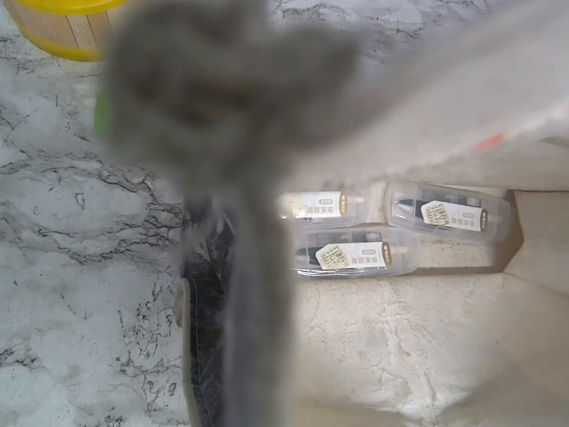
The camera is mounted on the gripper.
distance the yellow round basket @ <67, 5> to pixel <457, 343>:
421 mm
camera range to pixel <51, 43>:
321 mm
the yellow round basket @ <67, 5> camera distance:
289 mm
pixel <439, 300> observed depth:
297 mm
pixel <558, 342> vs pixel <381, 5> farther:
pixel <381, 5>
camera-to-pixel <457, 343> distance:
281 mm
